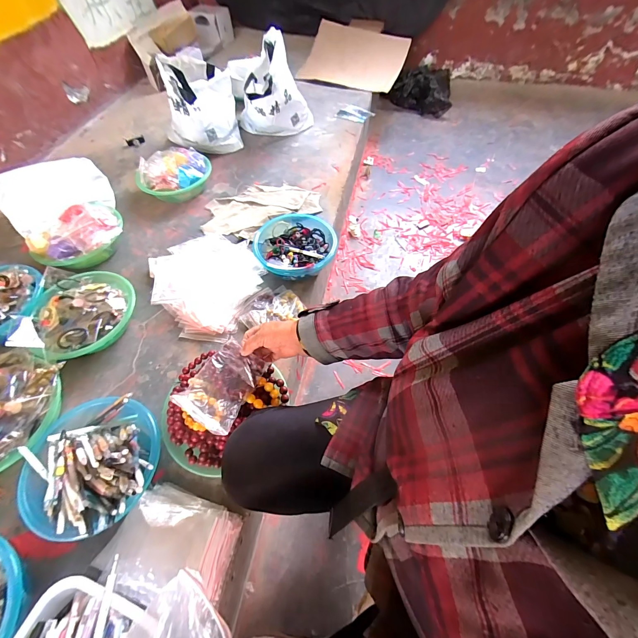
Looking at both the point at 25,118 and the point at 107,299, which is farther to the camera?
the point at 25,118

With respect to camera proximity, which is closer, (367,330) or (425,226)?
(367,330)

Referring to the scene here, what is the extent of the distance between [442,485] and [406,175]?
4.864 feet

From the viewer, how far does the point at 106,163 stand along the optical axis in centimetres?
117.7

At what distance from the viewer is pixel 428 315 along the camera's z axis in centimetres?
30.1

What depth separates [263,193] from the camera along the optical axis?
1045mm

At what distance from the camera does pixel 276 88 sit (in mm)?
1078

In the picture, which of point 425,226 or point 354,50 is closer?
point 425,226

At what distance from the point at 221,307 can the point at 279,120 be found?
87.4 centimetres

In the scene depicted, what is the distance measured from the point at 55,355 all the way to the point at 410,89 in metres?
1.973

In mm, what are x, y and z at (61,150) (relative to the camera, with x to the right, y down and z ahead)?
(-1079, -705, 1261)

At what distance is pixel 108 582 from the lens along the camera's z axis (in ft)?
1.462

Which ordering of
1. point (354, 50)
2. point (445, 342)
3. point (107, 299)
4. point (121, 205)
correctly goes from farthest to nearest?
point (354, 50) → point (121, 205) → point (107, 299) → point (445, 342)

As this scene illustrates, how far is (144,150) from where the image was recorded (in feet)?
3.993

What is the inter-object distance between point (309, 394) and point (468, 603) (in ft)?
2.257

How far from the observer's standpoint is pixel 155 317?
2.515 ft

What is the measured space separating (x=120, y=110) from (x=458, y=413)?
6.261 feet

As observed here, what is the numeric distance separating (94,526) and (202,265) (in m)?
0.600

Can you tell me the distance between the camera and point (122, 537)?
0.510 meters

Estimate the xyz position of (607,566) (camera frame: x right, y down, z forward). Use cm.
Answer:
(11.9, 10.2, 12.4)

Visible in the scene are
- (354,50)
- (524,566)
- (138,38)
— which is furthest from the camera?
(354,50)

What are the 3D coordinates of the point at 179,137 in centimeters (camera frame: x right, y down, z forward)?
(-54.1, -70.2, 116.9)

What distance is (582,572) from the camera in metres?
0.125
